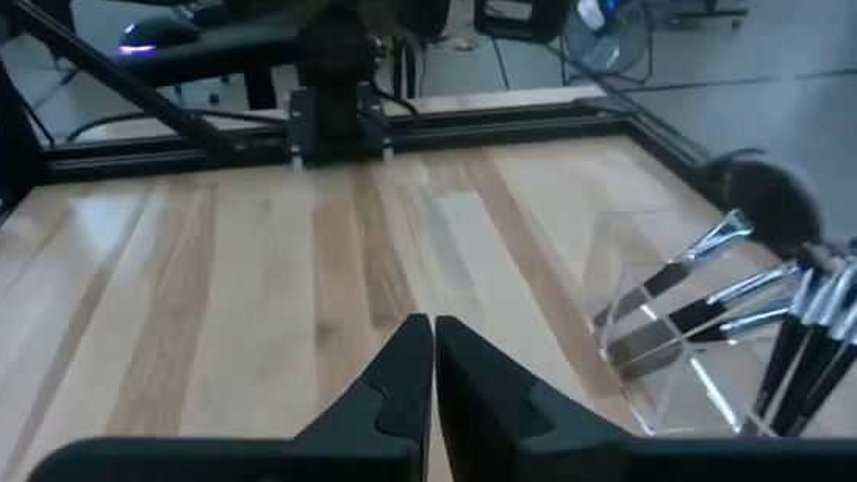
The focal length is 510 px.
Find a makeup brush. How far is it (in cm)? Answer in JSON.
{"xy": [651, 337], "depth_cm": 29.8}
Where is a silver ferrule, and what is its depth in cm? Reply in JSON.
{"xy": [734, 227], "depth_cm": 30.8}
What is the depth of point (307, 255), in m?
0.455
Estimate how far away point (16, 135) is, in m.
0.537
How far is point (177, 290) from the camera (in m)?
0.422
